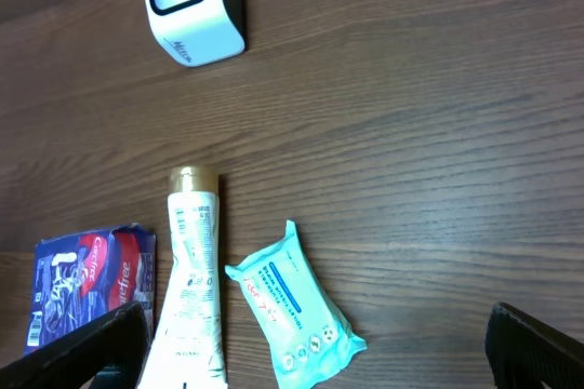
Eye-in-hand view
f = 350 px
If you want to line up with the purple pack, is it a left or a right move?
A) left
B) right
A) left
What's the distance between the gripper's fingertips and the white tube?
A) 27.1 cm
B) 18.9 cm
A) 27.1 cm
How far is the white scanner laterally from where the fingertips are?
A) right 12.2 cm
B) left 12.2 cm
B) left 12.2 cm
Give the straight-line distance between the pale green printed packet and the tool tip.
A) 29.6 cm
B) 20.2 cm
B) 20.2 cm
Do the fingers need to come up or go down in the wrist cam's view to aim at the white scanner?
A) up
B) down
A) up
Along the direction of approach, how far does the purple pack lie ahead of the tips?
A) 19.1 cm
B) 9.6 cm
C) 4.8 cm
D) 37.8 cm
A) 19.1 cm
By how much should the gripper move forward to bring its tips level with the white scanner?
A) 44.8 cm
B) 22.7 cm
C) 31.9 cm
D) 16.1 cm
C) 31.9 cm
